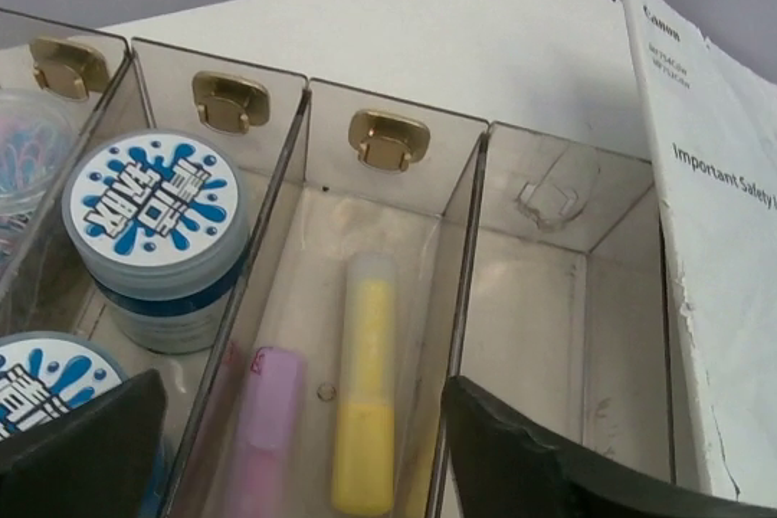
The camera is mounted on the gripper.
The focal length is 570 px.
Q: Ignoring the half of the frame that the booklet is missing from, which half remains to look at, left or right?
A: right
Q: To centre the booklet in a zoomed-in view, which direction should the view window pan, left or right?
A: right
Q: Plotting raw top-origin pixel (x, y) centers on a standard y-up chart, which point sits nearer the chart's bottom, the booklet or the yellow highlighter seen at [364, 392]?
A: the booklet
